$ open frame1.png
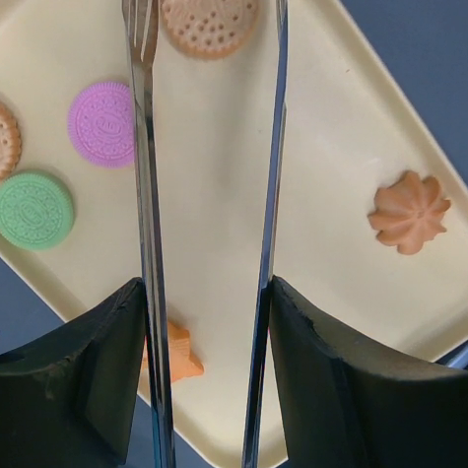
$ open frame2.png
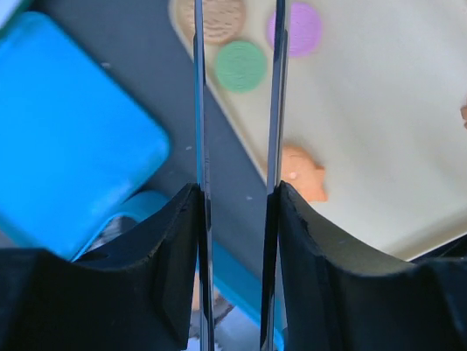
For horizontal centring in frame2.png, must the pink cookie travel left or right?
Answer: Left.
